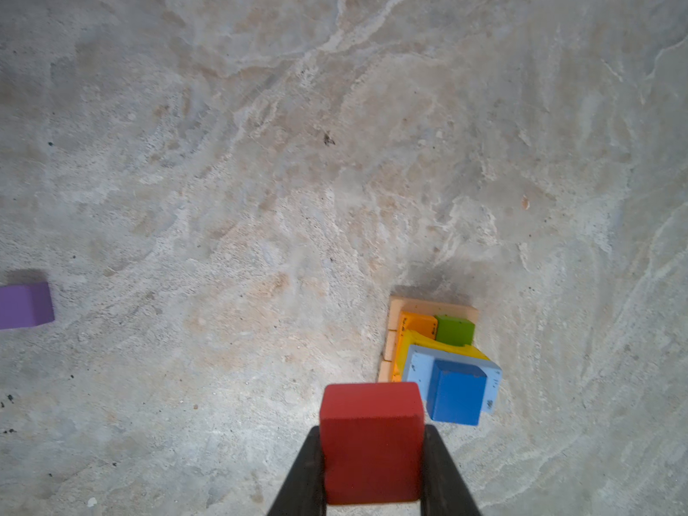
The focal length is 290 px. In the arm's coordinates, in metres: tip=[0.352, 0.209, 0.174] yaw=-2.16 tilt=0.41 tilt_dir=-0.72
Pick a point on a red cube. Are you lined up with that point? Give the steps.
Red cube: at (370, 414)
Where the gripper would land: (371, 444)
Gap right in the image ~ -0.001 m
Gap up in the image ~ 0.016 m
Image right, in the arm's axes = (cos(yaw), sin(yaw)) = (cos(-2.16), sin(-2.16)) = (-0.556, -0.831)
Image up, in the arm's axes = (-sin(yaw), cos(yaw)) = (0.831, -0.556)
Move = gap right * image right + gap up * image up = -0.001 * (-0.556, -0.831) + 0.016 * (0.831, -0.556) = (0.014, -0.008) m
Goal = tip + move = (0.352, 0.209) + (0.014, -0.008) = (0.366, 0.201) m
Distance to move = sqrt(0.014**2 + (-0.008)**2) = 0.016 m
Lined up (within 0.02 m)? 0.016 < 0.02, so yes
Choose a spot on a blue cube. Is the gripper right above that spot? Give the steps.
Blue cube: at (456, 380)
Where the gripper would land: (371, 444)
Gap right in the image ~ 0.053 m
Gap up in the image ~ -0.009 m (measured in the arm's xy plane; from this camera angle, the point appears above the landing spot)
Image right, in the arm's axes = (cos(yaw), sin(yaw)) = (cos(-2.16), sin(-2.16)) = (-0.556, -0.831)
Image up, in the arm's axes = (-sin(yaw), cos(yaw)) = (0.831, -0.556)
Move = gap right * image right + gap up * image up = 0.053 * (-0.556, -0.831) + (-0.009) * (0.831, -0.556) = (-0.037, -0.039) m
Goal = tip + move = (0.352, 0.209) + (-0.037, -0.039) = (0.315, 0.170) m
Distance to move = sqrt((-0.037)**2 + (-0.039)**2) = 0.054 m
Lined up (within 0.02 m)? 0.054 >= 0.02, so no
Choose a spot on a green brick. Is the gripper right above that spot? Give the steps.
Green brick: at (454, 332)
Where the gripper would land: (371, 444)
Gap right in the image ~ 0.072 m
Gap up in the image ~ 0.002 m
Image right, in the arm's axes = (cos(yaw), sin(yaw)) = (cos(-2.16), sin(-2.16)) = (-0.556, -0.831)
Image up, in the arm's axes = (-sin(yaw), cos(yaw)) = (0.831, -0.556)
Move = gap right * image right + gap up * image up = 0.072 * (-0.556, -0.831) + 0.002 * (0.831, -0.556) = (-0.038, -0.061) m
Goal = tip + move = (0.352, 0.209) + (-0.038, -0.061) = (0.314, 0.148) m
Distance to move = sqrt((-0.038)**2 + (-0.061)**2) = 0.072 m
Lined up (within 0.02 m)? 0.072 >= 0.02, so no
